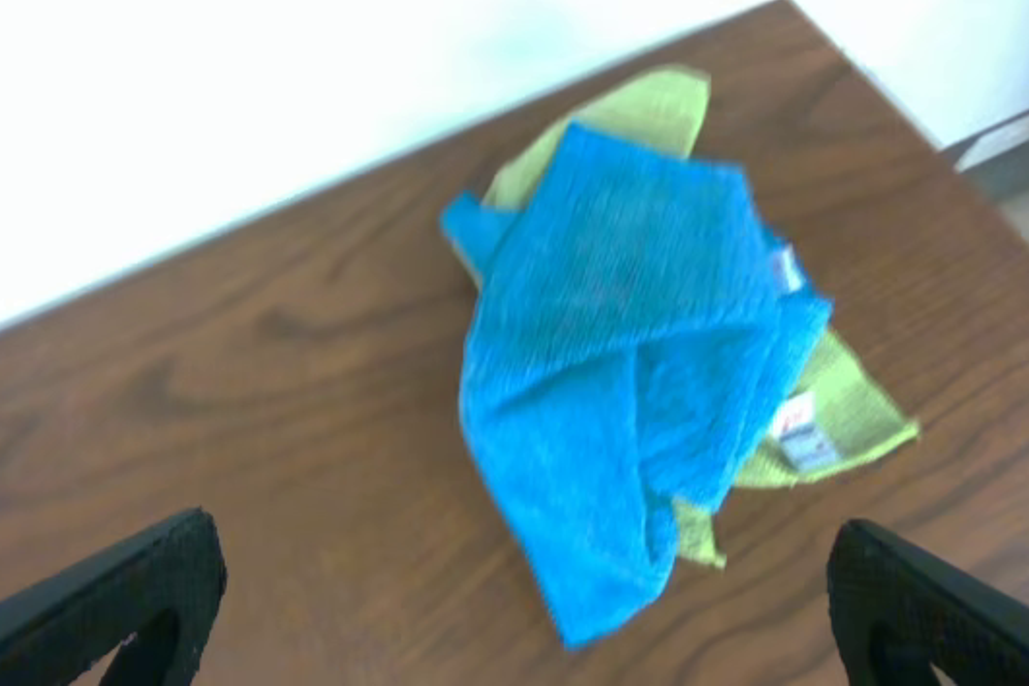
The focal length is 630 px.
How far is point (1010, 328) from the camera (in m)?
0.313
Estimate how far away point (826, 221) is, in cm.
34.3
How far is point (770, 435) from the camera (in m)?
0.295
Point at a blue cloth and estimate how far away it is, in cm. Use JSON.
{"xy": [638, 345], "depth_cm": 27.7}
